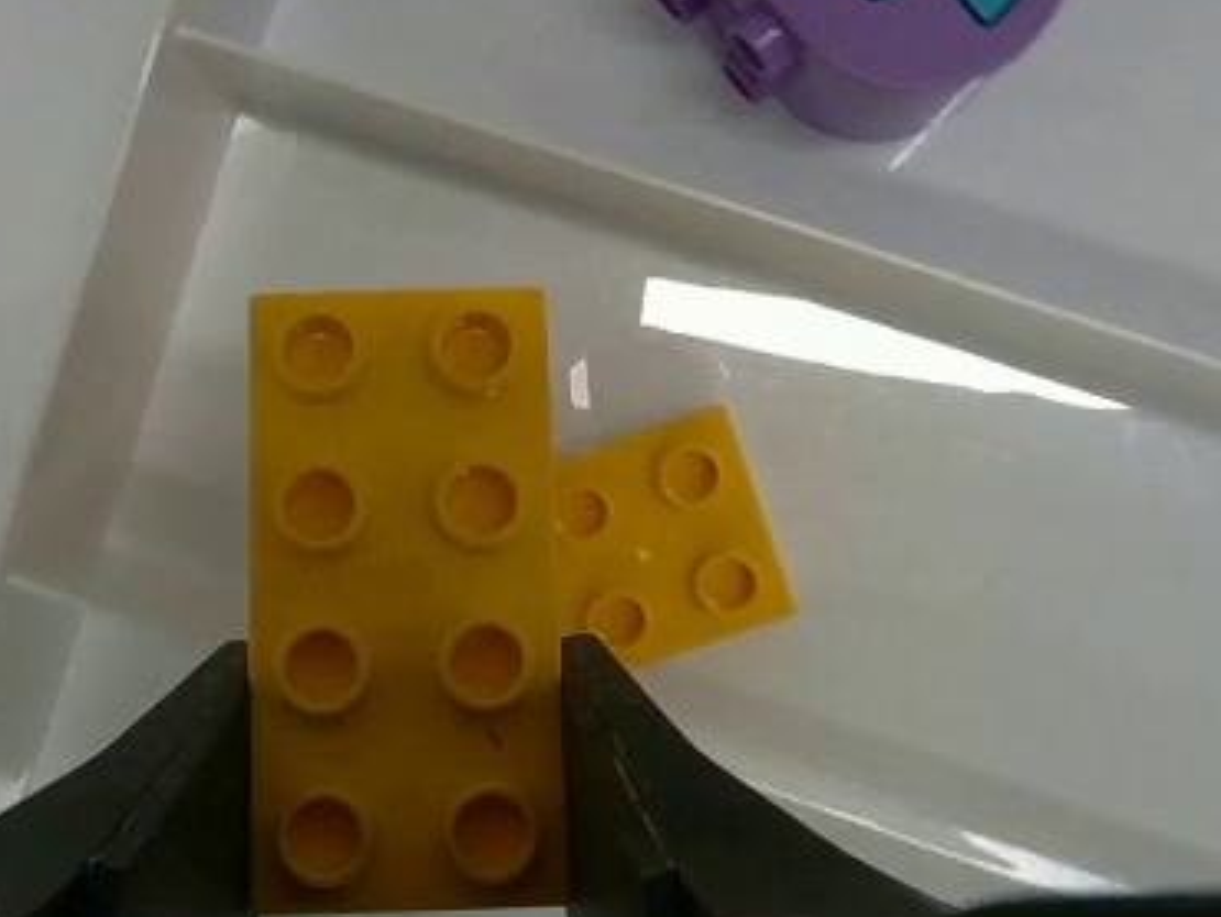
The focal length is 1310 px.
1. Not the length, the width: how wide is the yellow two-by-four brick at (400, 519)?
0.032 meters.
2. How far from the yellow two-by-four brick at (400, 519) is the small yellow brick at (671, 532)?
0.063 meters.
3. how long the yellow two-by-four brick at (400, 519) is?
0.062 meters.
